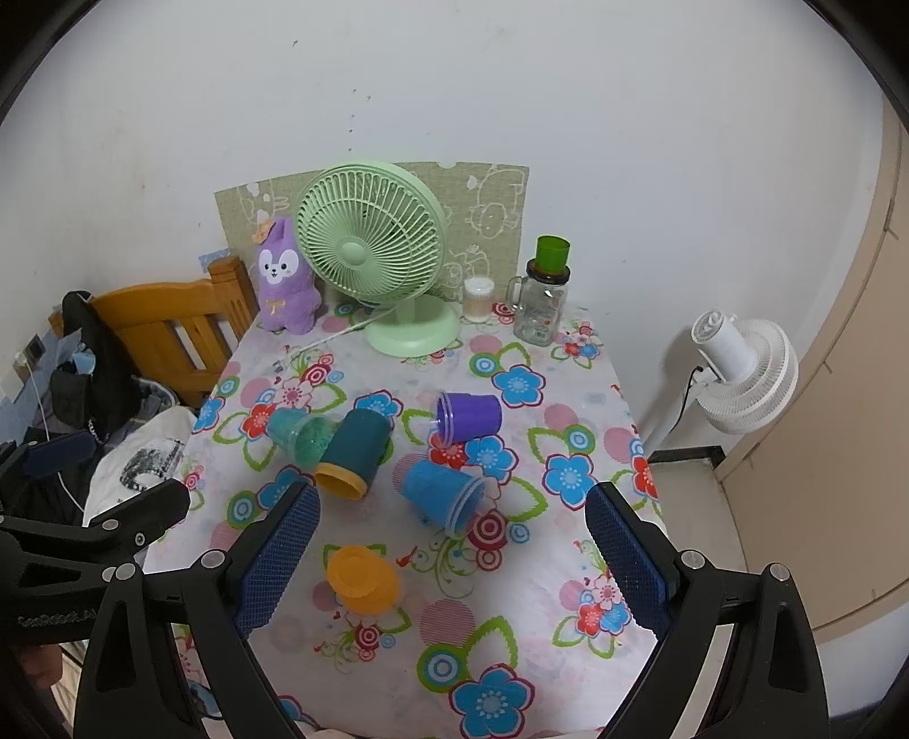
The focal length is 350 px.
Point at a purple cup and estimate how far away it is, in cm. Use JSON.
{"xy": [465, 416], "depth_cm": 42.9}
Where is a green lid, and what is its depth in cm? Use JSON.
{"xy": [550, 247], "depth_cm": 48.7}
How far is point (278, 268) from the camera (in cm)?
55.2
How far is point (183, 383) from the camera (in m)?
0.83
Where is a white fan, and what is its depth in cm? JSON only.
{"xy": [730, 355], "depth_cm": 55.7}
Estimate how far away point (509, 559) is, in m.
0.36
